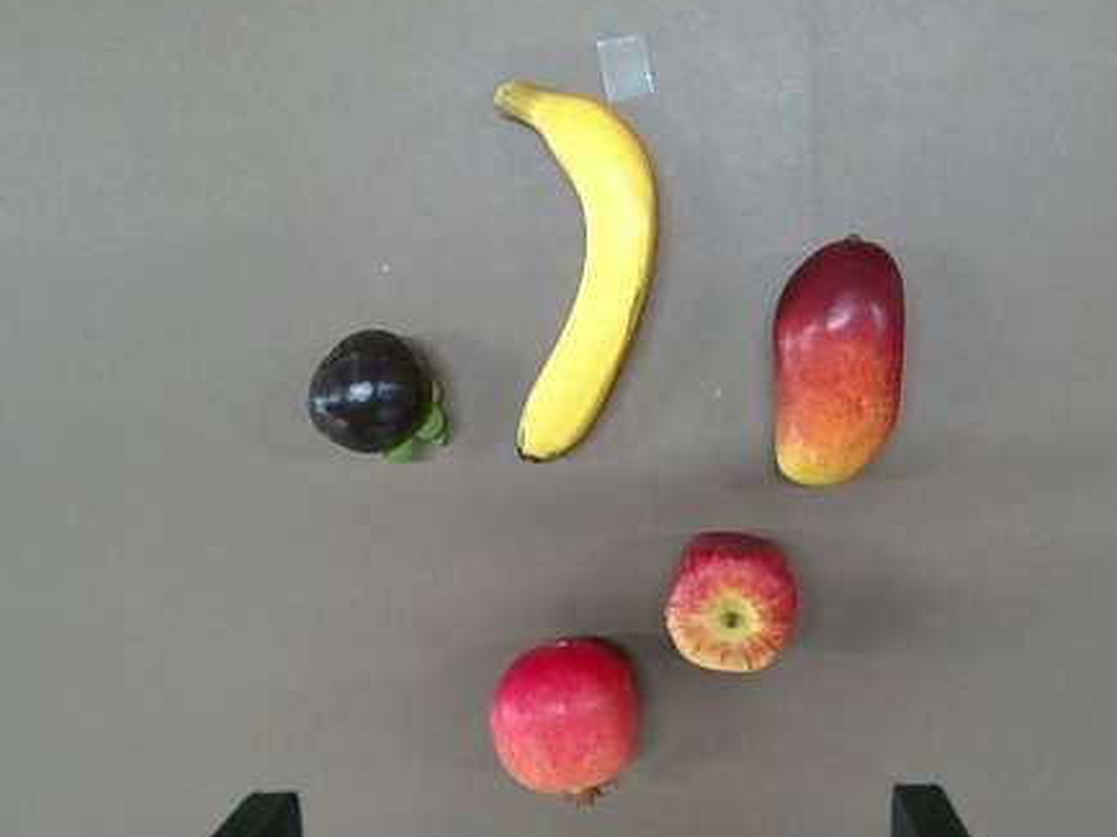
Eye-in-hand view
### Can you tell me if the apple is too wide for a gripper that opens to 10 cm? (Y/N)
N

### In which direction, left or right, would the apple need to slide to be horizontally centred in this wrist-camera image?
left

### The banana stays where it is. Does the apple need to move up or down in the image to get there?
up

